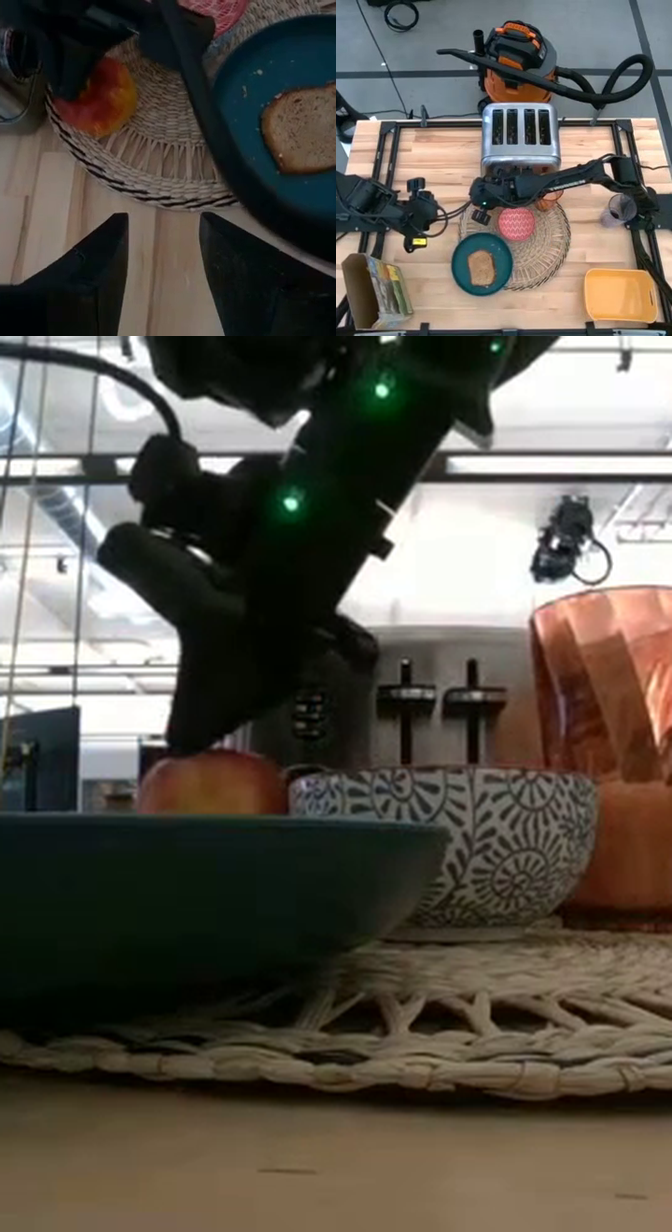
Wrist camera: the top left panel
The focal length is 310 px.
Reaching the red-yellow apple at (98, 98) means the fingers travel 5 centimetres to the left, 3 centimetres up and 17 centimetres forward.
